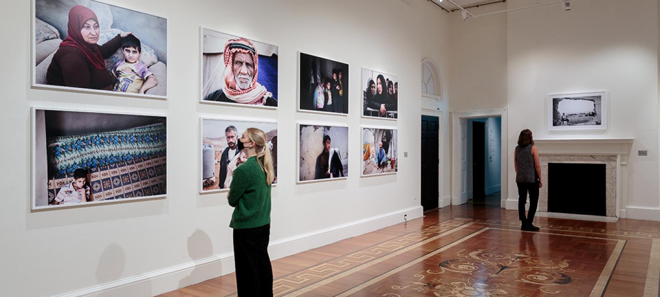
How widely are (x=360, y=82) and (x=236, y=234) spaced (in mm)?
4542

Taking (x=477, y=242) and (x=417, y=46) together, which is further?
(x=417, y=46)

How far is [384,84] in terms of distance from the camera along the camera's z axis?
8289 millimetres

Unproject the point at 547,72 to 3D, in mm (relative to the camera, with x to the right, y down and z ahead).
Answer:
(4773, -1663, 10125)

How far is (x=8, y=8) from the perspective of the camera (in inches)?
139

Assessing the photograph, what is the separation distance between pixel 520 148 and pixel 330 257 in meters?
4.06

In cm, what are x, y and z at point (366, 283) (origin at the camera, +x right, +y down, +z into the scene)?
(38, 141, 479)

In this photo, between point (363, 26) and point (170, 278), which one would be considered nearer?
point (170, 278)

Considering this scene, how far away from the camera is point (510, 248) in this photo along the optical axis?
6465 mm

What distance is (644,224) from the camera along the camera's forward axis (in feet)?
28.3

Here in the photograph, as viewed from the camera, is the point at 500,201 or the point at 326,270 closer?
the point at 326,270

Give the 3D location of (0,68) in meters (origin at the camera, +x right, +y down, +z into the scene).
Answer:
(-2.51, -0.61, 3.51)

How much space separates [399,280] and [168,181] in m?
2.61

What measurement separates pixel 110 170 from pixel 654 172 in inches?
382

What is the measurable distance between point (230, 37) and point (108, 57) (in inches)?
58.1

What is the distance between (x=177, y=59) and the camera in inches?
186

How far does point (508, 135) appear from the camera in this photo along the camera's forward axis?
1061 centimetres

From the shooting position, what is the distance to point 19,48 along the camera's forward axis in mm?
3611

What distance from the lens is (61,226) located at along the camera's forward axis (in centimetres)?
384

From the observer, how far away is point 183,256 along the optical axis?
4.79 metres

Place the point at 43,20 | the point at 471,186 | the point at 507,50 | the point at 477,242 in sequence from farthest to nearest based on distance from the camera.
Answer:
1. the point at 471,186
2. the point at 507,50
3. the point at 477,242
4. the point at 43,20

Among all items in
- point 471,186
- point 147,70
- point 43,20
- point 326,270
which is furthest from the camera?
point 471,186

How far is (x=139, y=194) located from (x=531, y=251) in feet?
16.6
